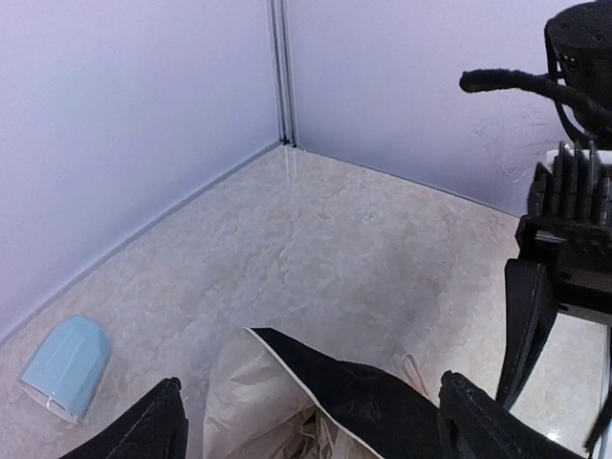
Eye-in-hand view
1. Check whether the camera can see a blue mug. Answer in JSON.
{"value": true}
